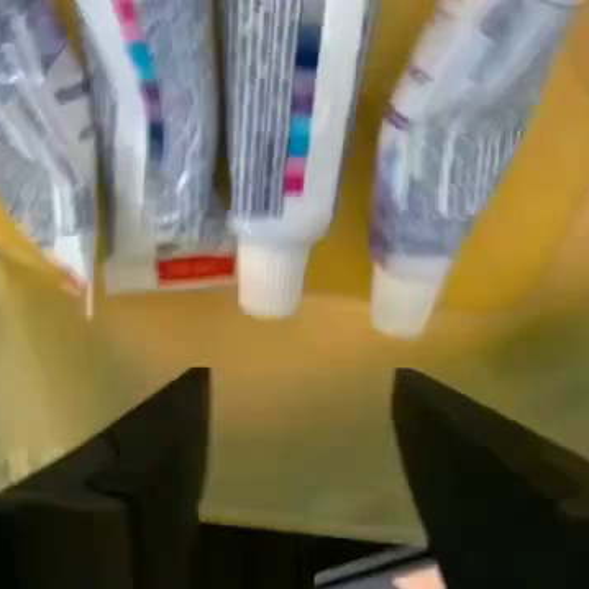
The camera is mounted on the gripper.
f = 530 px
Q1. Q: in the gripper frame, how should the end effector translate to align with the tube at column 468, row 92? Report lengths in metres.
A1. 0.029 right and 0.057 up

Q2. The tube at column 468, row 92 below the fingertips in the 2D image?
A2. no

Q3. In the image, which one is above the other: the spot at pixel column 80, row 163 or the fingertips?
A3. the spot at pixel column 80, row 163

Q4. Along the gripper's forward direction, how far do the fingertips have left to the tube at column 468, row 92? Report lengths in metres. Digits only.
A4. 0.007

